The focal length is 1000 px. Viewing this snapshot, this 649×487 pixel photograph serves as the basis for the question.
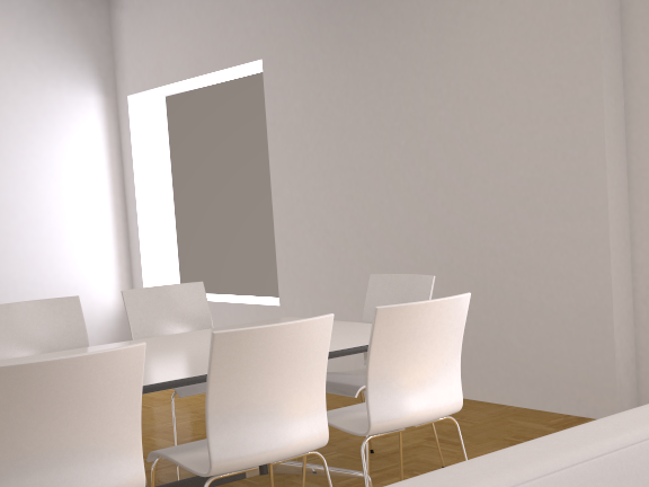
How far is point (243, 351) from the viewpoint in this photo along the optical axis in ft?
10.4

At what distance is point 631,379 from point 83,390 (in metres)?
3.55

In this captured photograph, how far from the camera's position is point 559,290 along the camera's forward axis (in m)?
5.66

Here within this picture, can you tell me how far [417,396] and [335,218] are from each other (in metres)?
3.68

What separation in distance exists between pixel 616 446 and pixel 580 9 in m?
4.13

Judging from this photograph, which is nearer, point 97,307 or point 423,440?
point 423,440

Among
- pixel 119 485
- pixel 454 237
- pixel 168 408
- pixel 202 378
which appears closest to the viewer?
pixel 119 485

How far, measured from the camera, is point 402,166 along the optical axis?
6648 millimetres

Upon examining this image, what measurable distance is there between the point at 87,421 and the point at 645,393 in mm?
3562

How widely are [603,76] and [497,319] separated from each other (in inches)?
63.4

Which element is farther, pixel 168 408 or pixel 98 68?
pixel 98 68

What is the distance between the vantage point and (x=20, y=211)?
30.6ft

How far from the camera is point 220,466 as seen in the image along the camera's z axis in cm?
320

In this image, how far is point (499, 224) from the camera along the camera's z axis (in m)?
5.99

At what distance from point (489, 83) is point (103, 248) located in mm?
5037

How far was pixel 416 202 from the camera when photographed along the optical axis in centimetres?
657

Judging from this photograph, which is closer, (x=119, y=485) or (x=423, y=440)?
(x=119, y=485)

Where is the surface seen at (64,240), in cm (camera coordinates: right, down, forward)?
(-244, -2, 957)

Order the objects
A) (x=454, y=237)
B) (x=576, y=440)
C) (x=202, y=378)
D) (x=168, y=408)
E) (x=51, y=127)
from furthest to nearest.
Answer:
(x=51, y=127) > (x=168, y=408) > (x=454, y=237) > (x=202, y=378) > (x=576, y=440)

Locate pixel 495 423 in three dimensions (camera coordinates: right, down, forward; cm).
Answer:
(97, 102, 559)

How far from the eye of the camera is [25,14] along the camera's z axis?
938cm

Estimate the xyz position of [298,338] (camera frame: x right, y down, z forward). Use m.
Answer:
(-0.09, 0.31, 3.28)

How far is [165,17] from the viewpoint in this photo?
903cm
